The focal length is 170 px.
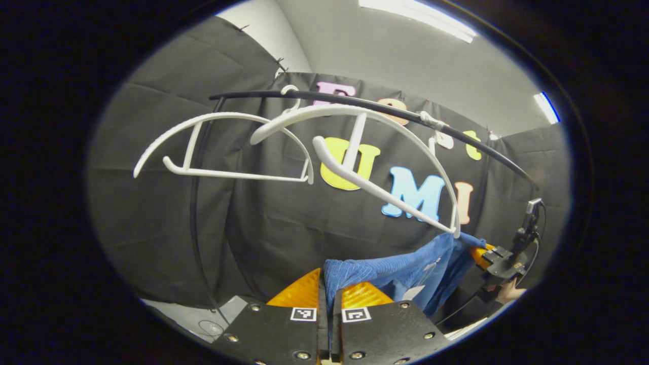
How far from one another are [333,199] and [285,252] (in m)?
0.434

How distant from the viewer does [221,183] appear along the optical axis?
2.553ft

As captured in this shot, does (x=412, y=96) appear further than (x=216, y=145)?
Yes

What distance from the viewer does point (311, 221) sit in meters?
0.846

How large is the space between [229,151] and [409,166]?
1096 millimetres

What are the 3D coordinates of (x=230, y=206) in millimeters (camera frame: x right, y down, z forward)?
(-570, 147, 858)

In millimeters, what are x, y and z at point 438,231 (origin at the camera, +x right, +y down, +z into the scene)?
(725, 341, 798)

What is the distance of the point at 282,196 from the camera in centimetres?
86.7

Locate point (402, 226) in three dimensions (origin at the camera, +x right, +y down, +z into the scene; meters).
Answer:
(0.451, 0.271, 0.821)

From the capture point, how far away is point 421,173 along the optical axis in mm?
881

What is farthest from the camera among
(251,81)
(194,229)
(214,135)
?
(251,81)

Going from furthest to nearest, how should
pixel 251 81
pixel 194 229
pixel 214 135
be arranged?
pixel 251 81 → pixel 214 135 → pixel 194 229

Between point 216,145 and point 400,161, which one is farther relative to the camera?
point 400,161

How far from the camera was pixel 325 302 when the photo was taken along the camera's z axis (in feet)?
0.245

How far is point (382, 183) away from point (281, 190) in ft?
1.918

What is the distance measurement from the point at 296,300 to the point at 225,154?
0.951 metres

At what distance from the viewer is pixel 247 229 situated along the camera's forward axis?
842mm

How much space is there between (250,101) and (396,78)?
2580 millimetres

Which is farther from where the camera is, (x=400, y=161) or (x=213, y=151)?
(x=400, y=161)

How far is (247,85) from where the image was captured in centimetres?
79.2

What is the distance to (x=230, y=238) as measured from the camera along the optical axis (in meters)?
0.847

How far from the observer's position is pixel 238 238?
843 millimetres

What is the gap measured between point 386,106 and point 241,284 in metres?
1.312
